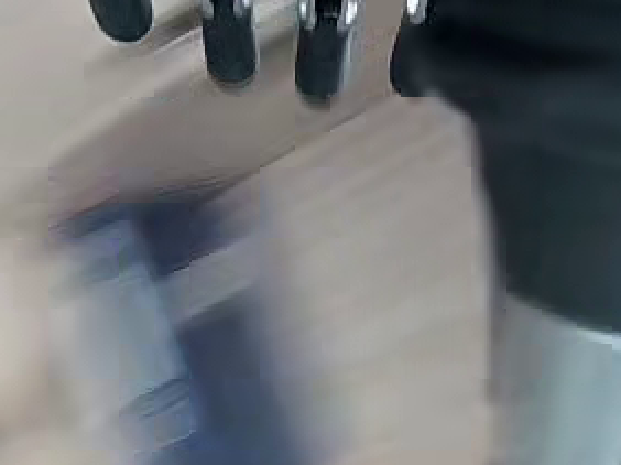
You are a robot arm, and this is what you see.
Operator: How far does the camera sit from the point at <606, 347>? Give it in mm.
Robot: 75 mm
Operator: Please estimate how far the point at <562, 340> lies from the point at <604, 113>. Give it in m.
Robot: 0.026 m
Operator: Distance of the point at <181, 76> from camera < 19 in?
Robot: yes
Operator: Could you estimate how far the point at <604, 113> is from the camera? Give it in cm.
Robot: 6.3 cm
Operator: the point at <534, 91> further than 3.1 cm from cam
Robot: yes
